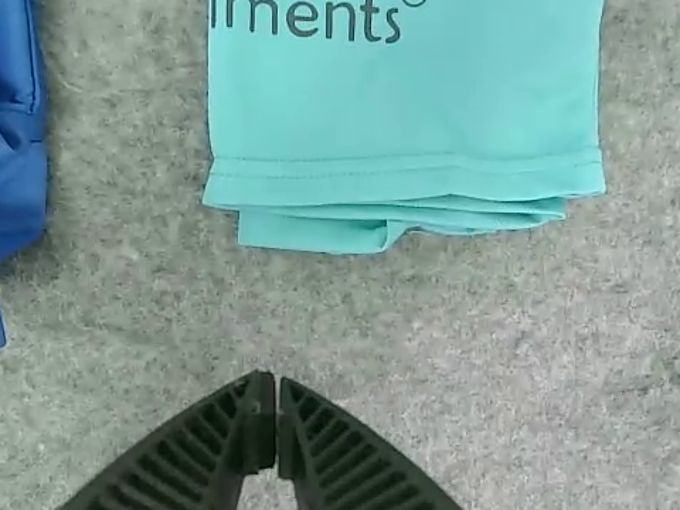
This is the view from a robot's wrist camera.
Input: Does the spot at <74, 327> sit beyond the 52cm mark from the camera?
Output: no
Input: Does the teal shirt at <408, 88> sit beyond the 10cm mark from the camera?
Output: yes
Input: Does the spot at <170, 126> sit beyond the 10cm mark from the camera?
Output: yes
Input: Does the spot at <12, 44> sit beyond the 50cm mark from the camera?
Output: no
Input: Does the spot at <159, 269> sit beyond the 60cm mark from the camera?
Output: no
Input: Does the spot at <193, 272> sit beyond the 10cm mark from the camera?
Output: yes
